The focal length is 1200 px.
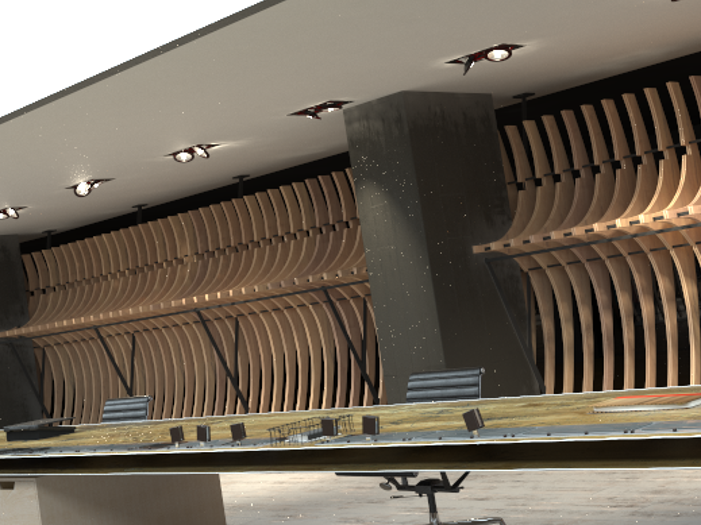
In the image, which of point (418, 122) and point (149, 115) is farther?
point (418, 122)

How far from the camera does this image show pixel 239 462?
4.83 meters

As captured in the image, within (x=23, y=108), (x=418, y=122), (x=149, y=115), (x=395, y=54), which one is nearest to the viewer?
(x=23, y=108)

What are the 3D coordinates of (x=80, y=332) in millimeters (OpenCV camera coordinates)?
(-3228, 840, 14151)

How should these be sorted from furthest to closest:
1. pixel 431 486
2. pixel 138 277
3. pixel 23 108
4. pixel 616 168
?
pixel 616 168, pixel 138 277, pixel 23 108, pixel 431 486

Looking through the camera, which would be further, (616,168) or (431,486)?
(616,168)

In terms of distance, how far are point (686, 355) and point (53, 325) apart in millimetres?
7981

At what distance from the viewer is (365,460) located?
4316 millimetres

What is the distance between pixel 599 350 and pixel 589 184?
826cm

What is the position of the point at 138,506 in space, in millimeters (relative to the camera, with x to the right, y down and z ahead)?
(-1089, 1255, 6110)

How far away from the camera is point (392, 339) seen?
30.5 feet

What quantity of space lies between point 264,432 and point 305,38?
268 centimetres

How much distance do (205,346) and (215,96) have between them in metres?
5.29

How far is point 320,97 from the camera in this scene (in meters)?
8.80

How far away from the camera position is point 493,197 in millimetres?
9669

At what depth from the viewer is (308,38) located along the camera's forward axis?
684 centimetres

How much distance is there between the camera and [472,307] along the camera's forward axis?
928cm

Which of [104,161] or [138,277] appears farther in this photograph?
[138,277]

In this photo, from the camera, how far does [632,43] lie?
8.64 m

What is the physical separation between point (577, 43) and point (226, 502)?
157 inches

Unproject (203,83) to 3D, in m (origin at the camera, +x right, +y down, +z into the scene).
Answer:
(-0.94, -1.15, 7.59)

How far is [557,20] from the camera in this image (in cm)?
745

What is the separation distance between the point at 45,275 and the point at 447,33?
29.8 feet
